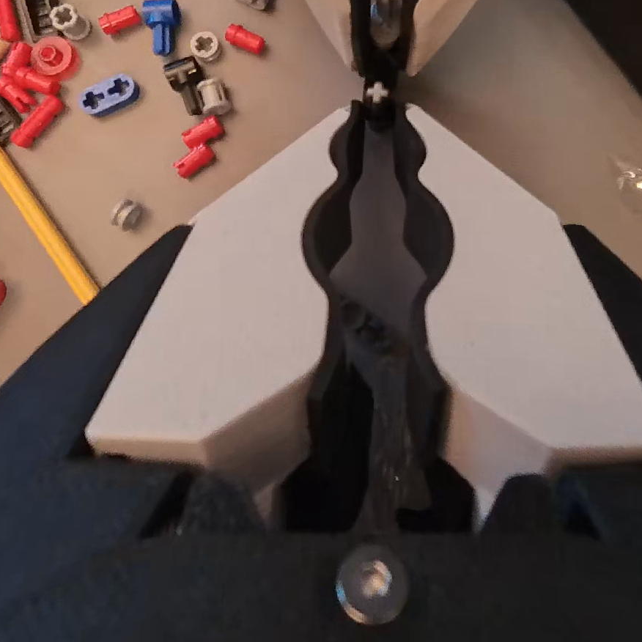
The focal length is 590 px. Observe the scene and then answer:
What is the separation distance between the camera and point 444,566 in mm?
56

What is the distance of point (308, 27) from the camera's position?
14.8 centimetres

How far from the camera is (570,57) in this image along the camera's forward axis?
14.0cm

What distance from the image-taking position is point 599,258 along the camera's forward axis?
0.09 m

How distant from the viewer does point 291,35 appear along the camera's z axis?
0.15 m

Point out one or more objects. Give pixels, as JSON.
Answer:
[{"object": "small black connector", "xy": [382, 115]}]

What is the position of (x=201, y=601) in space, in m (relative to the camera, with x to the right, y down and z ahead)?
(-0.009, 0.021, 0.057)

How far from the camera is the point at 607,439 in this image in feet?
0.22

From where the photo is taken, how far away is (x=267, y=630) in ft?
0.18

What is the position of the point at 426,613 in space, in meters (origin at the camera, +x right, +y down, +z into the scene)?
(0.009, 0.022, 0.054)

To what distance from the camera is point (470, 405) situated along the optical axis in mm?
71
